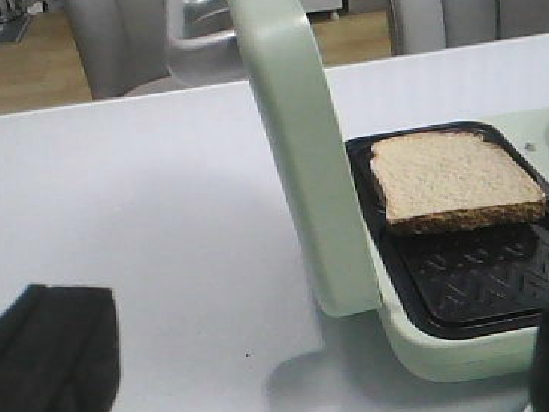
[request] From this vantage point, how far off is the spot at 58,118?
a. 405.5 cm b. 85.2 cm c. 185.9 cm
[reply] b.
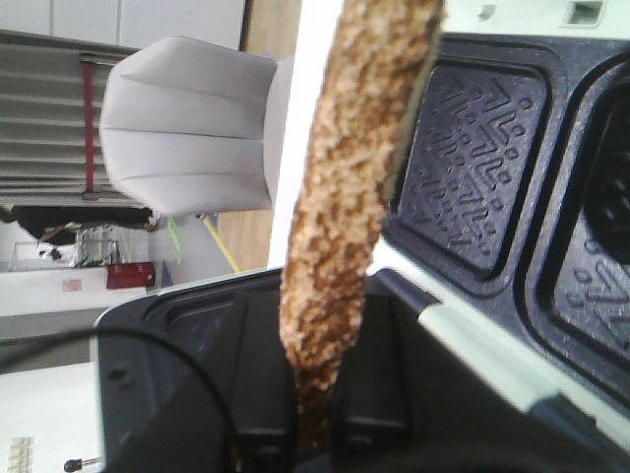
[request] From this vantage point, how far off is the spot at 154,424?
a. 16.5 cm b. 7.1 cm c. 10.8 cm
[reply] b.
